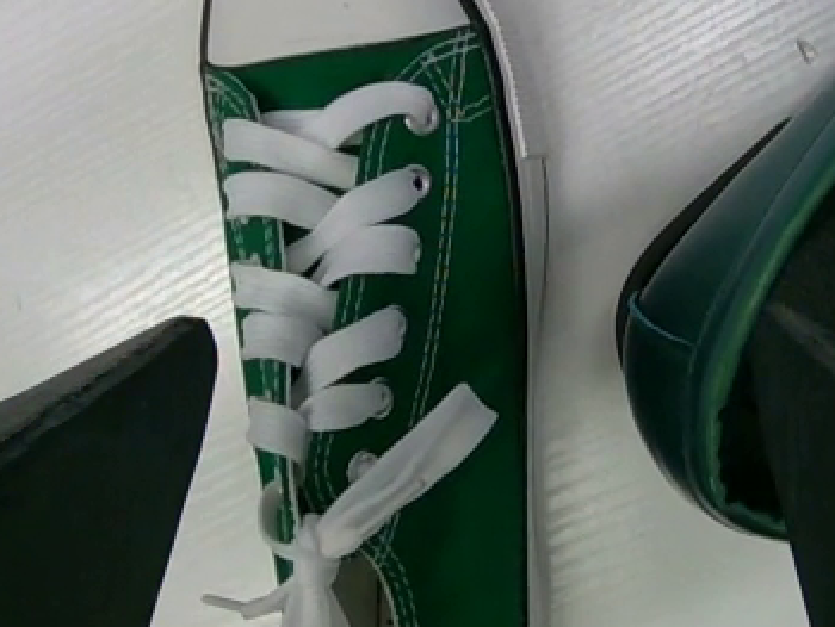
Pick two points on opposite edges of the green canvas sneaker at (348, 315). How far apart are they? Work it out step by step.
Real size ≈ 7.8 cm
Opposite edges: (239, 315), (535, 315)
Size in the image = 535 - 239 = 296 px
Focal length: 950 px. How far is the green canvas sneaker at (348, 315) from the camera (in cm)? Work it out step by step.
Distance from the camera = focal length * real size / size in the image = 950 * 7.8 / 296 = 25.0 cm
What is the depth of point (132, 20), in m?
0.289
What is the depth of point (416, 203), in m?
0.234
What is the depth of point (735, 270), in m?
0.185
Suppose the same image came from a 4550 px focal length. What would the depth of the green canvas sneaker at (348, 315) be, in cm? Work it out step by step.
Distance from the camera = focal length * real size / size in the image = 4550 * 7.8 / 296 = 119.9 cm
